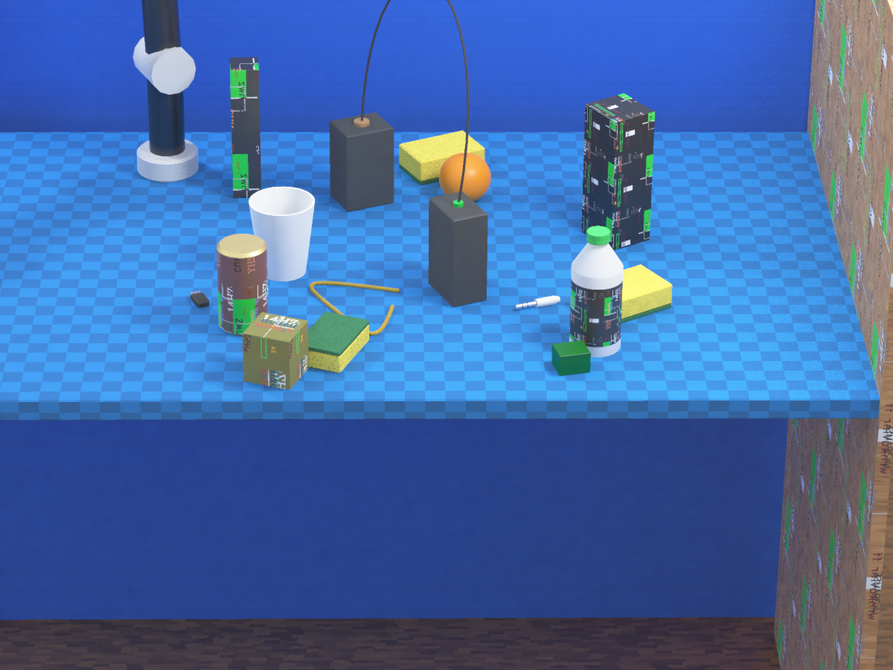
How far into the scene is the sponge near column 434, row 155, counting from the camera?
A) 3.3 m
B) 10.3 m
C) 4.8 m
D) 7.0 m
C)
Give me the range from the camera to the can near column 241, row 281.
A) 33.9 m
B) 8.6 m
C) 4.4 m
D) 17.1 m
C)
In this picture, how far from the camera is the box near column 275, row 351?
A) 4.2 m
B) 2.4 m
A)
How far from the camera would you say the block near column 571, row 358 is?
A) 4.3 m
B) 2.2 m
A)
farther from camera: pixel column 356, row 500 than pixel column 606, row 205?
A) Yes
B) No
A)
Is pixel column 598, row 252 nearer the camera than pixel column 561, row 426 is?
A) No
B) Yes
B)
